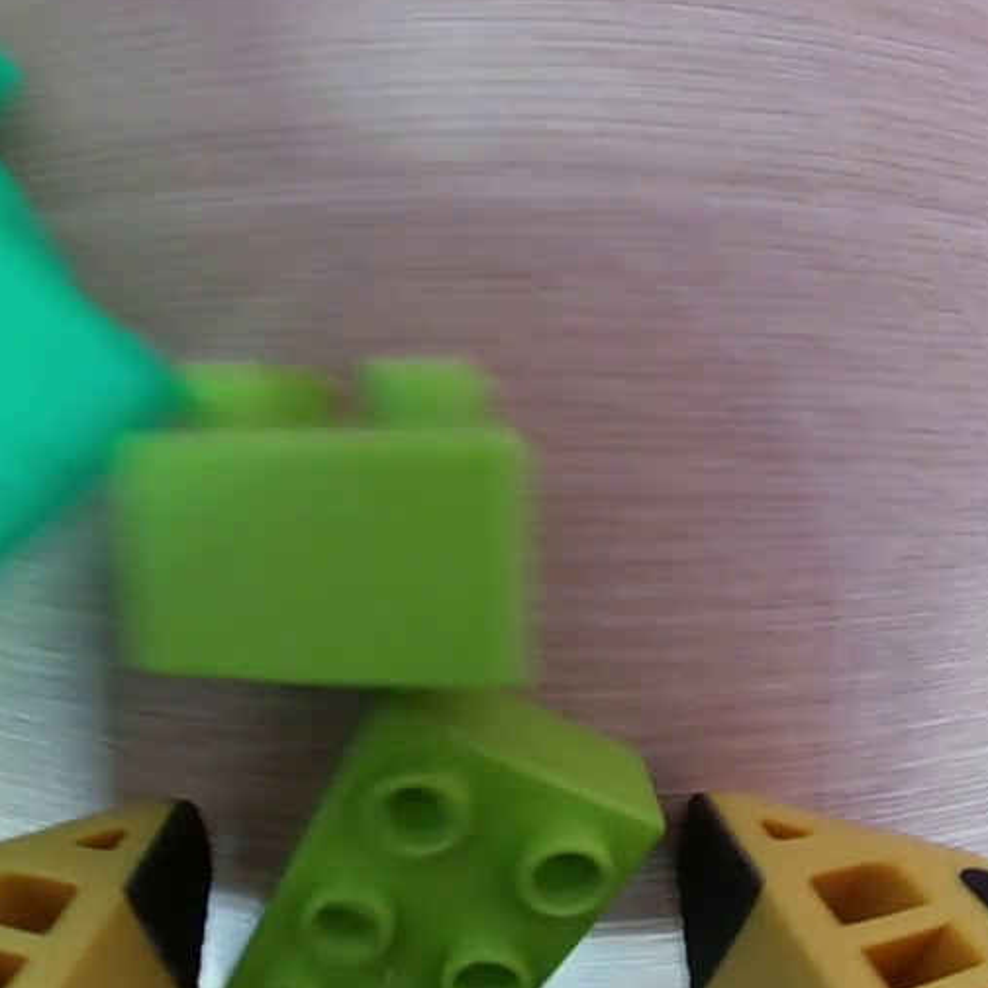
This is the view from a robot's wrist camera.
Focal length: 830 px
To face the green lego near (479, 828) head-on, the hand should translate 3mm right and 18mm up.
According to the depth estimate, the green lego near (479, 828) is 72mm from the camera.
